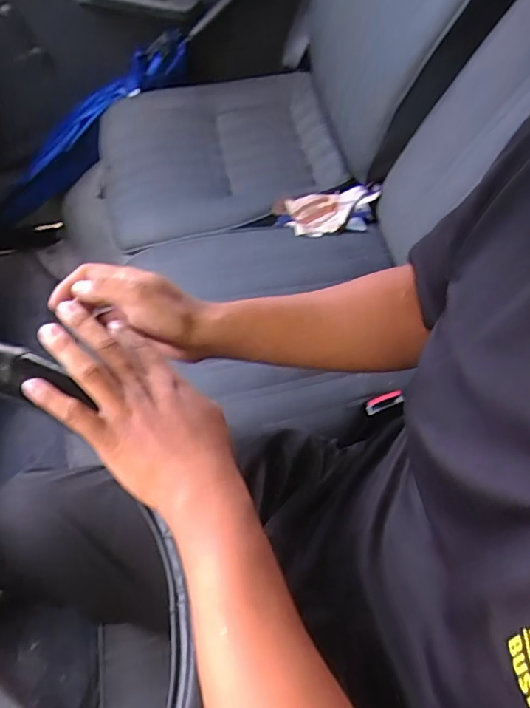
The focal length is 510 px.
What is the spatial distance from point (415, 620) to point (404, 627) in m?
0.011

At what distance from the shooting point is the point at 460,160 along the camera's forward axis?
2.222ft

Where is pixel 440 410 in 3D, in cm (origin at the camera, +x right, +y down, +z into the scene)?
(10.6, 3.4, 31.0)

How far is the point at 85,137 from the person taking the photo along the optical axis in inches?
43.14

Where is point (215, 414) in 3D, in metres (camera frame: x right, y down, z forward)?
(-0.037, 0.046, 0.389)

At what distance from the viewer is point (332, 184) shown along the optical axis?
907 mm

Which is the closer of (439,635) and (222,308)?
(439,635)

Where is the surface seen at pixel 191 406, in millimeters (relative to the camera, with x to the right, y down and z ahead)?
(-56, 39, 387)

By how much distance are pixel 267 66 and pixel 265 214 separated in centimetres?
53.0

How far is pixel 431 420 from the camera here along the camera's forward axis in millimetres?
317

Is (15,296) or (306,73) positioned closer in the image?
(306,73)

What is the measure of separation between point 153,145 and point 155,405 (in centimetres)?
77.7

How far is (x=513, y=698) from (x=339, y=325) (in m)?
0.313

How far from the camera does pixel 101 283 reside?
45.4 centimetres

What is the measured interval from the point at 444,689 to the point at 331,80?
0.939m

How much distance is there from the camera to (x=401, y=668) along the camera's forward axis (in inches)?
12.69

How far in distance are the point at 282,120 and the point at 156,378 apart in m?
0.839

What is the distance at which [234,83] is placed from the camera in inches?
44.33

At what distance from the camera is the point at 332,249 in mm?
798

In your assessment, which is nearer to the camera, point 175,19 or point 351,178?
point 351,178

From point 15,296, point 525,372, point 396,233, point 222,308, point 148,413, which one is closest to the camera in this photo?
point 525,372

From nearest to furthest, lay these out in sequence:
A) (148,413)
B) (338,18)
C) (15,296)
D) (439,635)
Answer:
(439,635) → (148,413) → (338,18) → (15,296)

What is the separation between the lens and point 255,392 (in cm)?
66.5
